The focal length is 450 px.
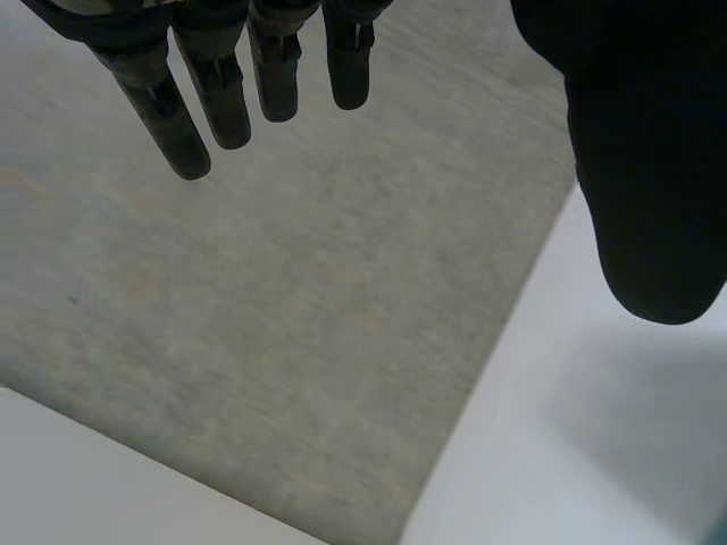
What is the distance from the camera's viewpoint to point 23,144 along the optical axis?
510mm

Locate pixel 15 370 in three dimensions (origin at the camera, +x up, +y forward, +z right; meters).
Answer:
(-0.111, 0.518, -0.410)

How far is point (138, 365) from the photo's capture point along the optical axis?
1.708 ft

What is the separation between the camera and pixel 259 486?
526mm

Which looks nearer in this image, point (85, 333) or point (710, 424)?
point (710, 424)

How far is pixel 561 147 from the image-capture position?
0.518 m

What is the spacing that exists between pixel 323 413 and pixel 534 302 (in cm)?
27.1

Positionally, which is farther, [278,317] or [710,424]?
[278,317]

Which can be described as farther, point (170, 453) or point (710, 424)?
point (170, 453)

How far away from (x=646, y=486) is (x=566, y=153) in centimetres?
39.1

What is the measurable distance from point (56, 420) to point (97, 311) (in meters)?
0.126

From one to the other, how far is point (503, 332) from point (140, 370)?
42.7cm

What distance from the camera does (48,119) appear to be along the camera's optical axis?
51.0cm

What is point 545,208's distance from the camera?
51.9 cm

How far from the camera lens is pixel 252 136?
0.514 meters

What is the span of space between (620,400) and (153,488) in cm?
45.2

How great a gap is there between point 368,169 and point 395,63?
128mm

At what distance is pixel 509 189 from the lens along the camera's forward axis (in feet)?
1.702

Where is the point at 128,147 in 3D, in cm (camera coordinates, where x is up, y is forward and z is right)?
(15.0, 51.3, -27.3)

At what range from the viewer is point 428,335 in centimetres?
52.2

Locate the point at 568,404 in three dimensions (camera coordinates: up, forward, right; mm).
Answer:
(-97, 333, 153)
